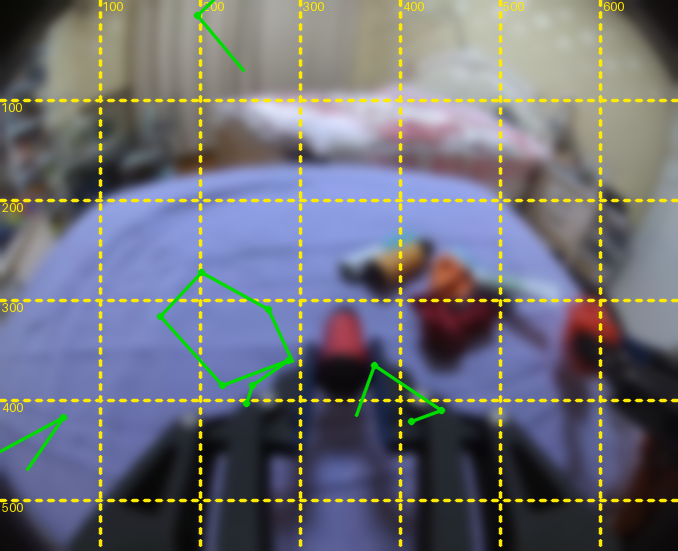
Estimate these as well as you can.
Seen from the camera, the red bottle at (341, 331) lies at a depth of 5 inches.
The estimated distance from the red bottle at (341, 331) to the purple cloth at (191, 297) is 5 inches.
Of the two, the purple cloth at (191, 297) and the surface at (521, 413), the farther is the purple cloth at (191, 297).
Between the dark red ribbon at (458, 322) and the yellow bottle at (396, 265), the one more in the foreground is the dark red ribbon.
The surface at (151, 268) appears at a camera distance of 8 inches.
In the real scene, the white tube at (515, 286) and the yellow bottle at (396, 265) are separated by 4 inches, point to point.
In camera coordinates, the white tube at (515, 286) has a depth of 7 inches.
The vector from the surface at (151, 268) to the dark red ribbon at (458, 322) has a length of 10 inches.
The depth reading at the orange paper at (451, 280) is 7 inches.
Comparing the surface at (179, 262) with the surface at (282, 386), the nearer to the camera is the surface at (282, 386).
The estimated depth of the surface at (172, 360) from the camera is 5 inches.
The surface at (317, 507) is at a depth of 4 inches.
